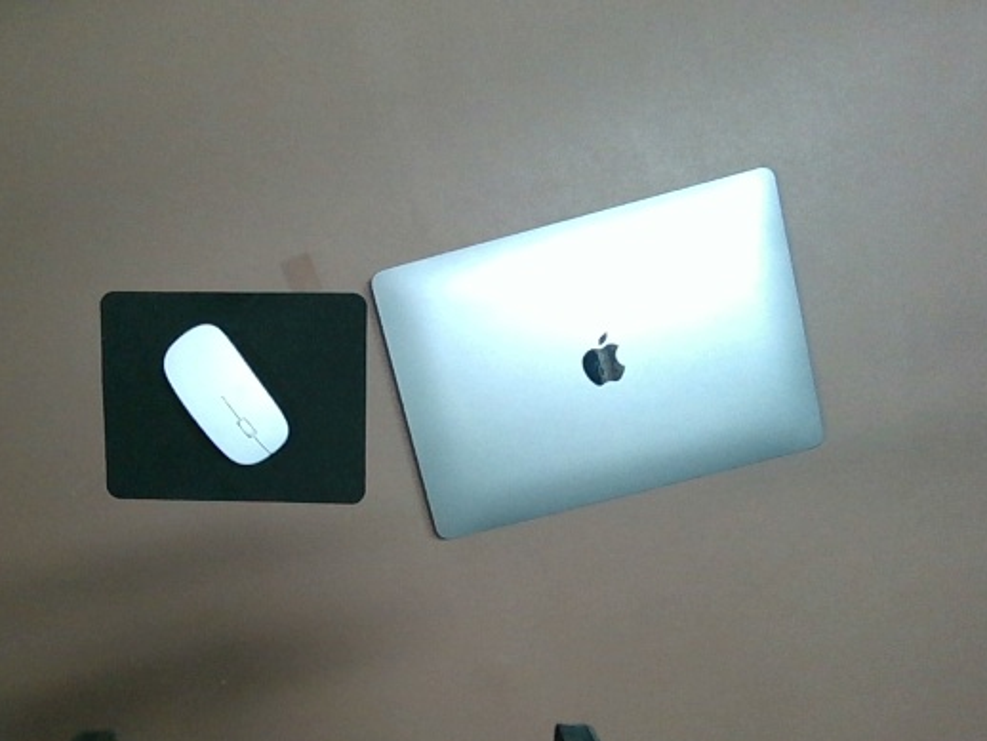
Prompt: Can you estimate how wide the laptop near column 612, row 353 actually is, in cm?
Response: Somewhere near 21.0 cm.

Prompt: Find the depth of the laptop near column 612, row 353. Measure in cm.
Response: 55.0 cm.

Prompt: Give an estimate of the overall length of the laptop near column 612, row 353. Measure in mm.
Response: Somewhere around 301 mm.

